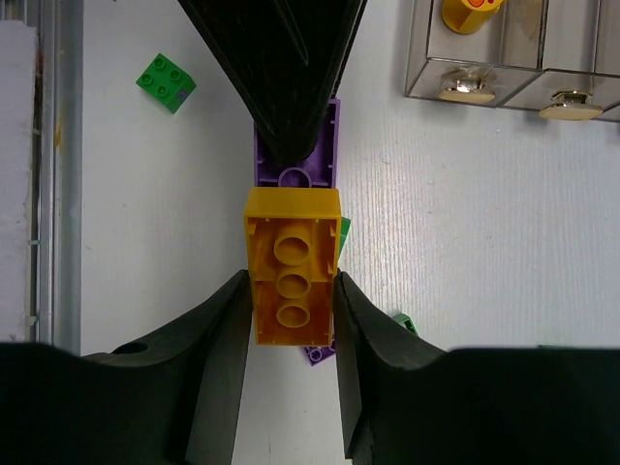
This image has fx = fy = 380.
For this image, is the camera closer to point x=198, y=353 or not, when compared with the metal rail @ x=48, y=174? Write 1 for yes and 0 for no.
1
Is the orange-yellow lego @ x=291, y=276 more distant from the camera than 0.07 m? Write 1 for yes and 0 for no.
1
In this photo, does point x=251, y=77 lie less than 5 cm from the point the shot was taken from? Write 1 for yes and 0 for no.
0
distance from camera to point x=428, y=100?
Estimated at 32.0 cm.
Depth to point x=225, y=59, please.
About 11.6 cm from the camera.
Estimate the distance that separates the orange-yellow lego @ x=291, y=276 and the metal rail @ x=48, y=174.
My estimate is 29.4 cm.
